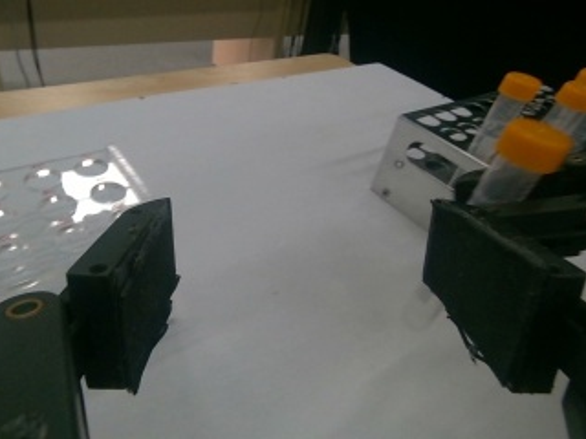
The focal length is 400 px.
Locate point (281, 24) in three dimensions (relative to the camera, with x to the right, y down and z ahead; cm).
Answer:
(-5.4, -86.4, 175.6)

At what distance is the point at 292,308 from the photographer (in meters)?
0.248

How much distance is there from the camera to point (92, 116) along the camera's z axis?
370 millimetres

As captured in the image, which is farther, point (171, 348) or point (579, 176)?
point (171, 348)

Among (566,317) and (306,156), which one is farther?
(306,156)

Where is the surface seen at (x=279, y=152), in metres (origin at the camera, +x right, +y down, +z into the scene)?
(-0.014, -0.064, 0.384)

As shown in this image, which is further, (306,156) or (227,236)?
(306,156)

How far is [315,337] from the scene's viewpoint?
0.236 meters

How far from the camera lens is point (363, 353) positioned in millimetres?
234

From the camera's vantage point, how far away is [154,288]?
3.27 inches

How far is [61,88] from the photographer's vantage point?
17.32 inches

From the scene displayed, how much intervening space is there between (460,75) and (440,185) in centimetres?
99.8

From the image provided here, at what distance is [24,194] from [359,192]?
26.0 cm

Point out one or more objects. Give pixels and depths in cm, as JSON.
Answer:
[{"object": "held tube", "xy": [524, 152], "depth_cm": 14.1}]

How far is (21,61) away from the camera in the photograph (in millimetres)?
1280

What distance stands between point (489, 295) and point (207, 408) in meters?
0.156

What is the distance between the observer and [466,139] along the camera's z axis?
307 millimetres
